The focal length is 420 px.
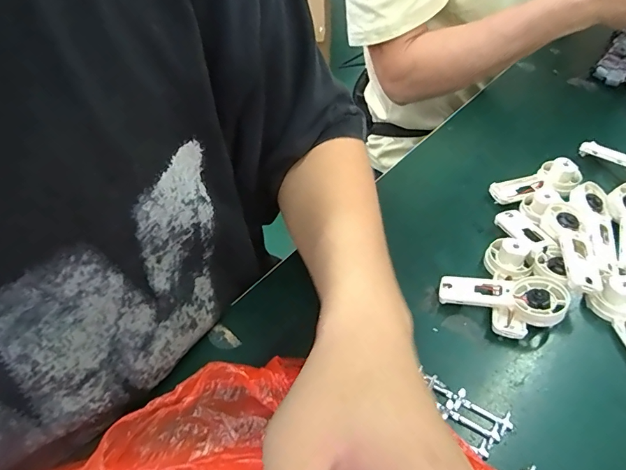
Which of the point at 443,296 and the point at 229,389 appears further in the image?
the point at 443,296

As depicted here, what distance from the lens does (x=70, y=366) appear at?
0.786 feet

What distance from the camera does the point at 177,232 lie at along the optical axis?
26.5cm

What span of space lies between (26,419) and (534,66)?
675 mm

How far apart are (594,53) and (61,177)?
0.69 m

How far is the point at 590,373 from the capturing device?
1.030 ft

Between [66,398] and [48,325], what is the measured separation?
0.05 m

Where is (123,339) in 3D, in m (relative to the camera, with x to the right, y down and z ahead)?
(-0.120, 0.066, 0.272)

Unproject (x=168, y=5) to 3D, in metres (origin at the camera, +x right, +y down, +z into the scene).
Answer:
(-0.067, -0.107, 0.199)

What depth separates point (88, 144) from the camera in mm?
194

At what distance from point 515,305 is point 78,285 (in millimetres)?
294

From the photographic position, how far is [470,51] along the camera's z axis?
495 mm

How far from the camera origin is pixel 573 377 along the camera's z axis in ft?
1.03

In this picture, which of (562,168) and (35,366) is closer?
(35,366)

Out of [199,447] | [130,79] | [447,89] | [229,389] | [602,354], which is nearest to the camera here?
[130,79]

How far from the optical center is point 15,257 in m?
0.20

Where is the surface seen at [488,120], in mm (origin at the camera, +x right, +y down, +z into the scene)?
(239, -155, 567)

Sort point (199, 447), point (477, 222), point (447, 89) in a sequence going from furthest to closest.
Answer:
point (447, 89), point (477, 222), point (199, 447)

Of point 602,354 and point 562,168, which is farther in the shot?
point 562,168

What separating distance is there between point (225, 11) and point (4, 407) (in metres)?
0.23

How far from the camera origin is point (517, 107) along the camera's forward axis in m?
0.58

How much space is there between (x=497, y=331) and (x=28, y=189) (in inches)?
12.25

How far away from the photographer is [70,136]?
187 mm
